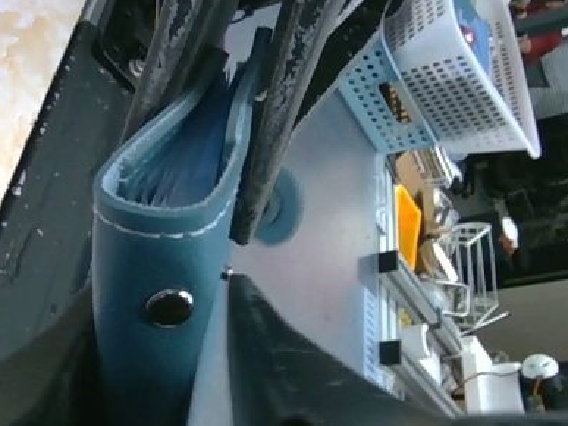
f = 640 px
Question: How much distance separates the camera from the point at (160, 351)?
Answer: 9.1 cm

Question: Judging from the image, how far is the point at (555, 213) from the point at (468, 182)?
Answer: 68.4 cm

Question: Distance from camera: which is greater, the point at (536, 309) or the point at (47, 78)?
Answer: the point at (536, 309)

Question: How much is the distance from the point at (160, 351) to the point at (364, 22)?
Answer: 10.1 cm

Question: The point at (536, 309) and the point at (126, 282): distance?
Answer: 478.6 cm

Question: Give the depth of the point at (364, 22) relative to the camera.
Answer: 15.8 cm

Question: From where this photo was taken, how far away is the point at (468, 182)?
Answer: 477.6 cm

